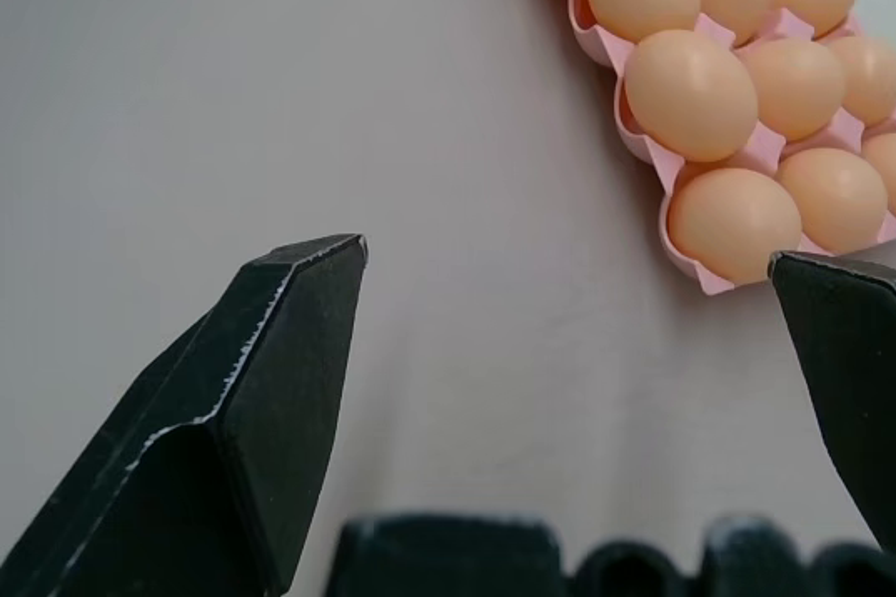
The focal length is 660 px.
how wide would u say the egg at pixel x=691, y=97 is
(in inches) Roughly is fine. Digits only.
2

How far does the camera sit from the egg at pixel x=691, y=97, in inches? Roughly is fine. Digits only.
8

